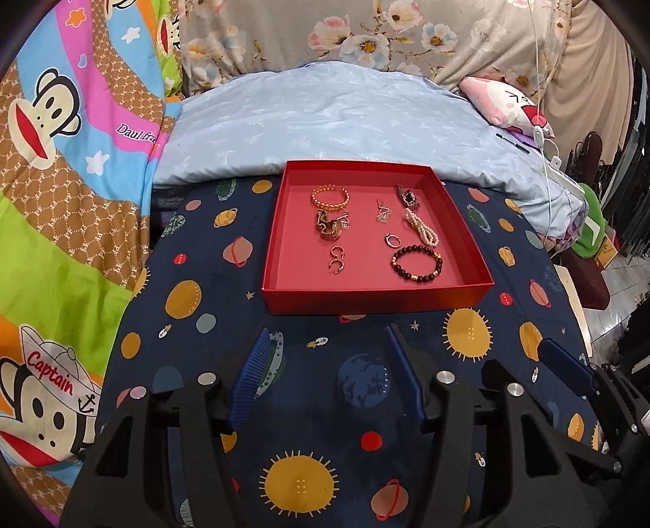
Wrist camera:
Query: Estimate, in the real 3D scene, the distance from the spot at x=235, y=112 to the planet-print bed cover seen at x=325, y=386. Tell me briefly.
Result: From the spot at x=235, y=112 to the planet-print bed cover seen at x=325, y=386 it is 0.680m.
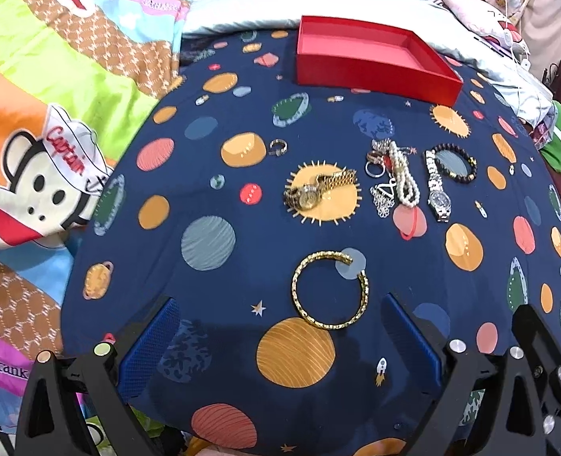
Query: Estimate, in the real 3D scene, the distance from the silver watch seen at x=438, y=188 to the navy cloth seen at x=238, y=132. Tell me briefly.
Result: From the silver watch seen at x=438, y=188 to the navy cloth seen at x=238, y=132 it is 0.222m.
